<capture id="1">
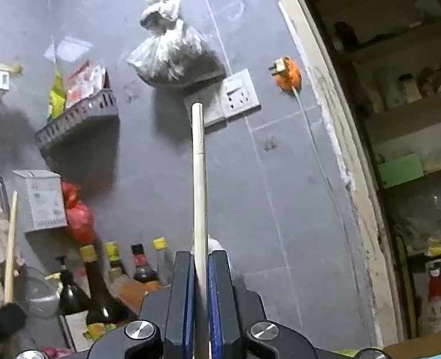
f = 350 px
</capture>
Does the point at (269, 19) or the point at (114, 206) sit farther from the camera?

point at (114, 206)

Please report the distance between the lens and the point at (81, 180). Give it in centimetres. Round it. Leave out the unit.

100

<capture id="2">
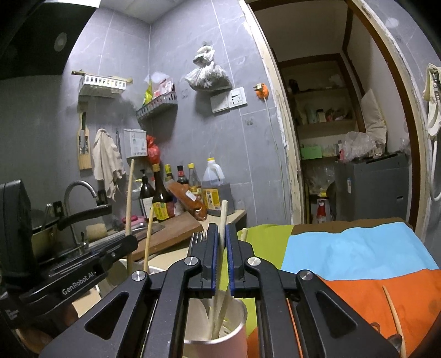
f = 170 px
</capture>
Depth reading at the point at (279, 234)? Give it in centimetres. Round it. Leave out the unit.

42

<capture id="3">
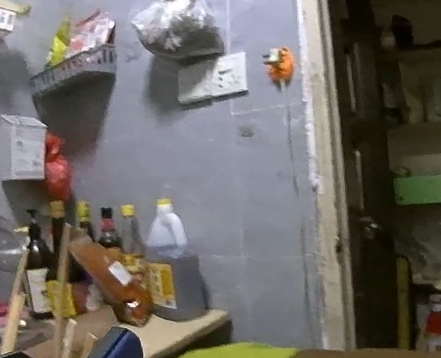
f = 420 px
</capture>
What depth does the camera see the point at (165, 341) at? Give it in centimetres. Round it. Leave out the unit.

71

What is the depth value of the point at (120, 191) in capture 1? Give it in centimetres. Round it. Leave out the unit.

93

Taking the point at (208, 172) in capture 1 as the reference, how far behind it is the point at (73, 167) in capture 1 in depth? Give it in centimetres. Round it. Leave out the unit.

21

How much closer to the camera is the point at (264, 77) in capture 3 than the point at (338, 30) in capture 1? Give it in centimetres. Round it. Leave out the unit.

101

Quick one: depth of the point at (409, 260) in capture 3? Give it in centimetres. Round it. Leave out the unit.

183

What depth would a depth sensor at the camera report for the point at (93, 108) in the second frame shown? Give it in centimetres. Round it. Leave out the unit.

63

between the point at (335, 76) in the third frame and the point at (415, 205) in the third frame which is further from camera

point at (415, 205) in the third frame

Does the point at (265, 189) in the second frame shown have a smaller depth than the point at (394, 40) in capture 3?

yes

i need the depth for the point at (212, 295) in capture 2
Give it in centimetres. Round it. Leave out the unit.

7

